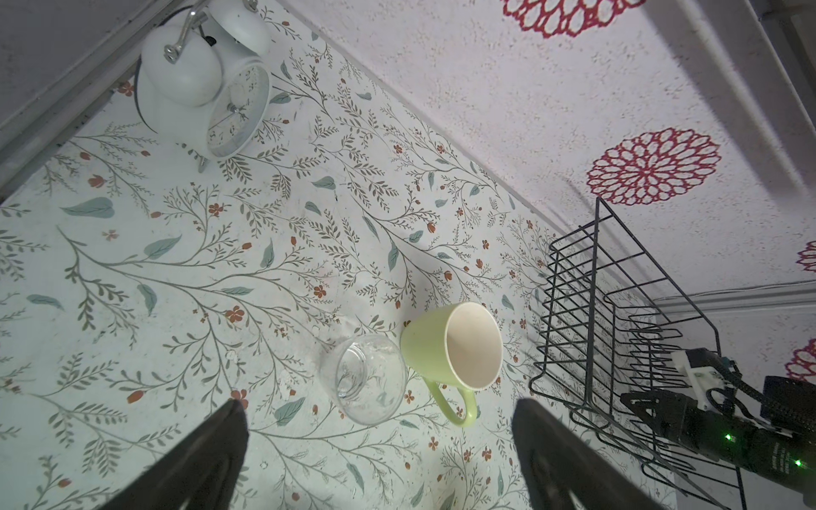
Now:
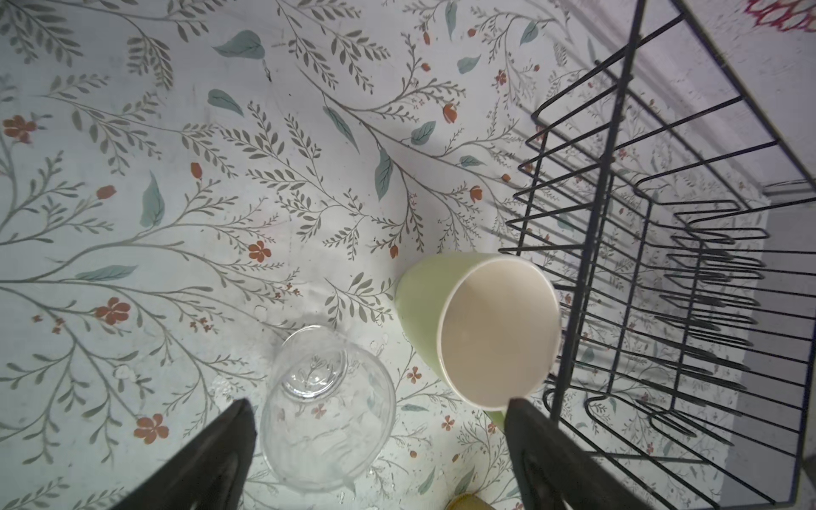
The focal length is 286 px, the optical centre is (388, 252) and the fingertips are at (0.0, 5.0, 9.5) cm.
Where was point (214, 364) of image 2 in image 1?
[283, 360]
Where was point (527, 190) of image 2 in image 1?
[479, 278]
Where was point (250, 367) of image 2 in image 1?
[304, 367]
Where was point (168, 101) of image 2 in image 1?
[285, 204]
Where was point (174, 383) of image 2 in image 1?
[257, 369]
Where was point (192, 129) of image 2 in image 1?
[295, 219]
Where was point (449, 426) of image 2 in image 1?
[434, 446]
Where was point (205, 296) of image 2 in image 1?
[285, 314]
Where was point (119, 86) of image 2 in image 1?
[264, 195]
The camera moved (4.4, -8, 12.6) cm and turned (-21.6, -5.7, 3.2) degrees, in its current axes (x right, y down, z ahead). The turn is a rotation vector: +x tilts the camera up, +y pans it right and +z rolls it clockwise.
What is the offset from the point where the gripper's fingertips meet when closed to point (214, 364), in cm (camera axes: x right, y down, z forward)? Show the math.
Same point in image 1: (283, 360)
Lens distortion: small
With the camera's turn undone = (283, 360) rotated by (21.6, 5.7, -3.2) degrees = (323, 250)
Parallax in y = 250 - 364 = -114 px
Pixels from centre = 250 - 252 = -2 px
Depth = (focal length × move down - pixels from centre × move ahead) / parallax = (286 × (-8) - (-2) × 12.6) / (-114) = (-2288 - (-25.2)) / (-114) = -2262.8 / (-114) = 19.8 cm
Right of the camera ≈ -12.0 cm
Down from the camera ≈ 7.2 cm
From the fingertips = (right, down, depth) - fingertips = (-12.0, 7.2, 19.8) - (0.0, 5.0, 9.5) = (-12.0, 2.2, 10.3) cm
Would closing now pinch that exact spot? no
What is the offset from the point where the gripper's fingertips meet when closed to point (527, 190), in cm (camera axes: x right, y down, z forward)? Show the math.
Same point in image 1: (479, 278)
Lens distortion: small, but non-square pixels can throw off triangulation
Depth by eye ≈ 27.9 cm
Right of the camera ≈ 13.6 cm
Down from the camera ≈ -5.7 cm
From the fingertips = (right, down, depth) - fingertips = (13.6, -5.7, 27.9) - (0.0, 5.0, 9.5) = (13.6, -10.7, 18.4) cm
Would closing now pinch that exact spot? no
